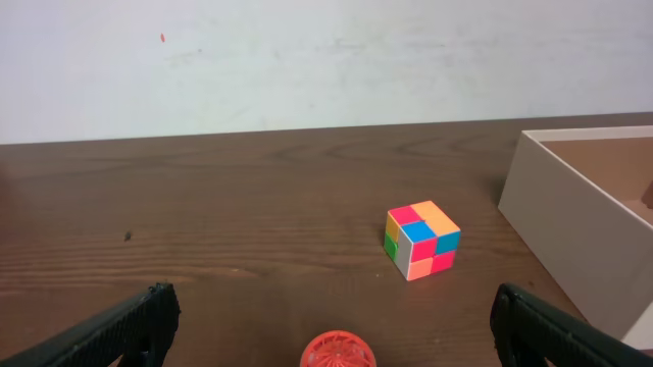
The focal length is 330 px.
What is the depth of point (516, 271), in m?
0.319
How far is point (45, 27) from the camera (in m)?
0.494
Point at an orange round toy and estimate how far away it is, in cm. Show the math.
Position in the image: (339, 350)
Edges: (305, 348), (369, 348)
Apparent size = 369 − 305 = 64 px
Real size ≈ 4.5 cm
Distance from the camera = focal length × real size / apparent size = 330 × 4.5 / 64 = 23.2 cm
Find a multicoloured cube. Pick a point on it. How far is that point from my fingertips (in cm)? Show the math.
Where the fingertips would meet: pixel (326, 301), depth ≈ 9.5 cm
Multicoloured cube: pixel (422, 233), depth ≈ 29.2 cm
Ahead = object depth − fingertip depth = 29.2 − 9.5 = 19.7 cm
Right of the fingertips ≈ 8.3 cm
Down from the fingertips ≈ 1.0 cm
Distance = √(ahead² + right² + down²) = √(19.7² + 8.3² + 1.0²) = 21.4 cm
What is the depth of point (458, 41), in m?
0.551
